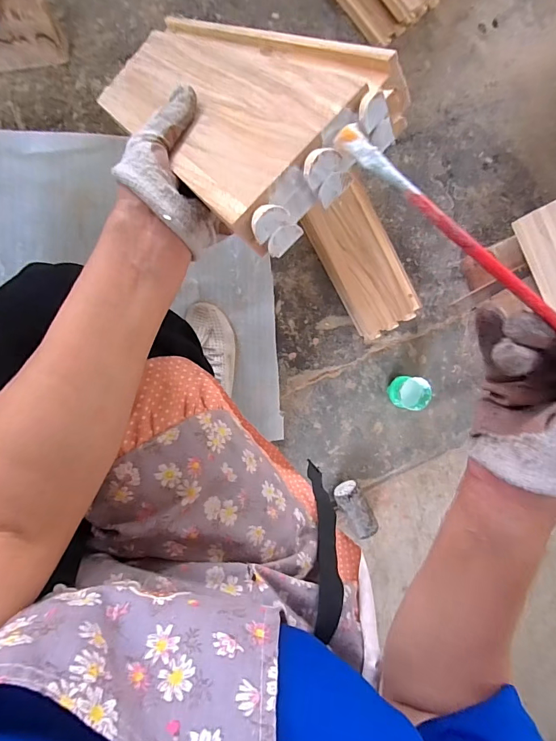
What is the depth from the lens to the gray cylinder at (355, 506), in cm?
74.0
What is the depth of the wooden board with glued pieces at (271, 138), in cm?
31.6
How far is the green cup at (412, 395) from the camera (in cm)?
73.9
